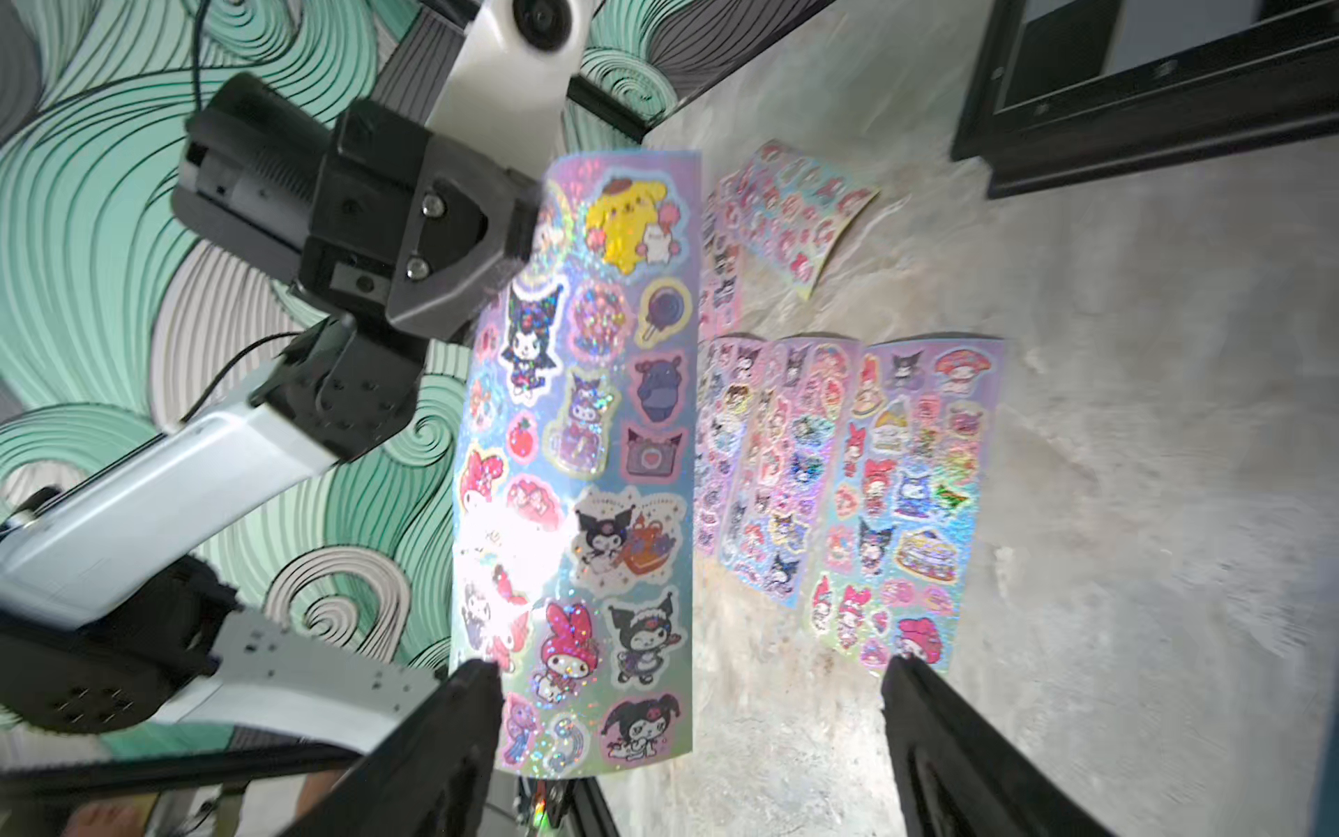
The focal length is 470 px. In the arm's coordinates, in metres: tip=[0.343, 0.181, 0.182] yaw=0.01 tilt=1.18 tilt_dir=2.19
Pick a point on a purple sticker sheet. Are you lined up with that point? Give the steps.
Purple sticker sheet: at (886, 585)
Spot straight below the gripper: (1045, 655)
Gap right in the image ≈ -0.066 m
Gap up in the image ≈ 0.029 m
Image right, in the arm's axes = (cos(yaw), sin(yaw)) = (cos(0.01), sin(0.01)) = (1.000, 0.010)
Image up, in the arm's axes = (-sin(yaw), cos(yaw)) = (-0.010, 1.000)
Move = gap right × image right + gap up × image up = -0.066 × (1.000, 0.010) + 0.029 × (-0.010, 1.000) = (-0.066, 0.028) m
Goal = tip + move = (0.343, 0.181) + (-0.066, 0.028) = (0.277, 0.209) m
Length of the move = √((-0.066)² + 0.028²) = 0.072 m
Lined up (within 0.02 m)? 0.072 ≥ 0.02, so no
